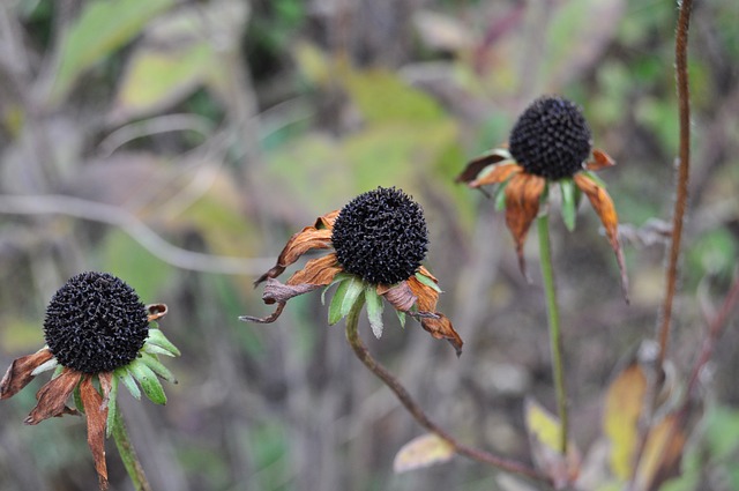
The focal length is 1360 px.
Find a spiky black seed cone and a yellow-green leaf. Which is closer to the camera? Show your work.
Spiky black seed cone: at (95, 324), depth: about 19.9 cm
Yellow-green leaf: at (624, 417), depth: about 28.9 cm
Compare the depths: 19.9 < 28.9
Closer to the camera: spiky black seed cone
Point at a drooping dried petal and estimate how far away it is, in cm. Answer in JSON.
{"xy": [606, 221], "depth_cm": 21.9}
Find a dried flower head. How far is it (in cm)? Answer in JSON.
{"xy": [365, 263], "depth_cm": 20.0}
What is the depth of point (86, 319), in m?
0.200
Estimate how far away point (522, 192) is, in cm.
22.7
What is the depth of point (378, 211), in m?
0.204
